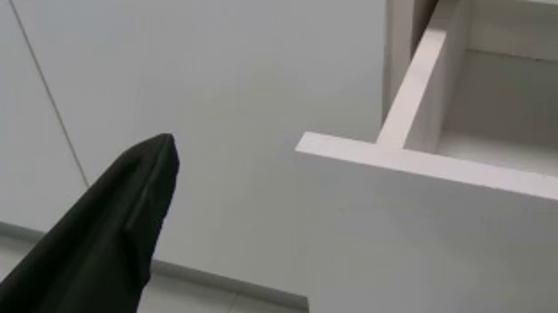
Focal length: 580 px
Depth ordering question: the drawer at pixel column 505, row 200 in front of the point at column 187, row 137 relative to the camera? yep
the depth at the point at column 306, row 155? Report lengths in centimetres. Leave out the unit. 31.5
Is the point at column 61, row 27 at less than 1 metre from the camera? yep
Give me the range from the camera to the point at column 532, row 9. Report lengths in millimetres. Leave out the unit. 622
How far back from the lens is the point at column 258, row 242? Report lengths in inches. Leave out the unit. 27.5
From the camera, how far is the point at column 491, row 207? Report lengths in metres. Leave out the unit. 0.286
